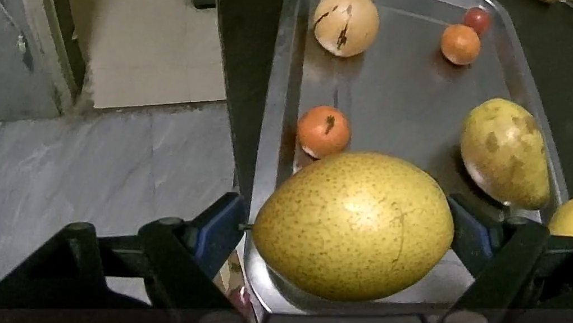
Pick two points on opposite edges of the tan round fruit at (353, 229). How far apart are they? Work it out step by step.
Actual span ≈ 5.6 cm
Edges: (296, 286), (416, 167)
Span in pixels = √((416 − 296)² + (286 − 167)²) = 169 px
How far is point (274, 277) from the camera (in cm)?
17.7
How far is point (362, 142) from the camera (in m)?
0.257
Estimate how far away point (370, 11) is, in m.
0.284
